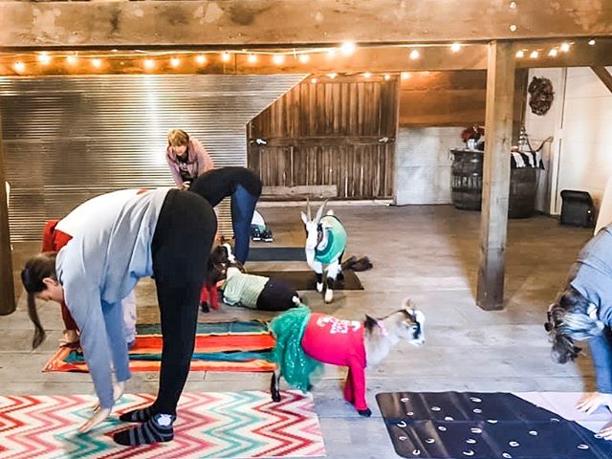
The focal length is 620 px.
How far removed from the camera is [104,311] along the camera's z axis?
2.58 meters

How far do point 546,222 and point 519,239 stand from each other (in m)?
1.37

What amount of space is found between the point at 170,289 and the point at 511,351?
7.28ft

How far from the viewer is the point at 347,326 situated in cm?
290

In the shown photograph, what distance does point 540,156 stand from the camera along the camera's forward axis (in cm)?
873

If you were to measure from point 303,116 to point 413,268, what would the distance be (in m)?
4.60

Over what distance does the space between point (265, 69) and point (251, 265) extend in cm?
248

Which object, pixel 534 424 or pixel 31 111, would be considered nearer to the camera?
pixel 534 424

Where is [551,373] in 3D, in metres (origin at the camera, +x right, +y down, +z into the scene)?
(1.34, 0.79, 3.40)

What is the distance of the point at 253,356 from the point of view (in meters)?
3.60

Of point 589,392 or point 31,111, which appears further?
point 31,111

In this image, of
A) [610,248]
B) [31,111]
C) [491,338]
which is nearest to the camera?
[610,248]

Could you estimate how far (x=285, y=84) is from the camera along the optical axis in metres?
7.12

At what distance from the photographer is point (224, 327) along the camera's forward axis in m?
4.09

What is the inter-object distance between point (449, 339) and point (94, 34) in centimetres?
302

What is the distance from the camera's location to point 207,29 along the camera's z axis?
4.08 m

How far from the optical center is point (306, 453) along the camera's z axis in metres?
2.58

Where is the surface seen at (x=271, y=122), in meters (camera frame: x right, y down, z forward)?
(-0.54, -1.65, 9.60)

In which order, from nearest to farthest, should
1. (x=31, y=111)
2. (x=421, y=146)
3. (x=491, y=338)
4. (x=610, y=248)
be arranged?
(x=610, y=248) < (x=491, y=338) < (x=31, y=111) < (x=421, y=146)

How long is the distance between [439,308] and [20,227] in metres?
5.09

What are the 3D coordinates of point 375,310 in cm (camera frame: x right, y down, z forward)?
(50, 58, 446)

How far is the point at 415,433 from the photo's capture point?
8.96 ft
